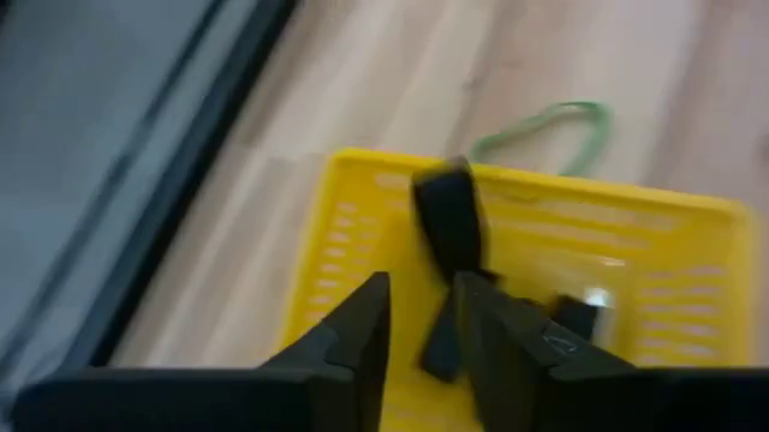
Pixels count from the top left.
Q1. In a straight line, how far is the yellow basket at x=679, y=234 from the fingertips?
A1. 10.6 centimetres

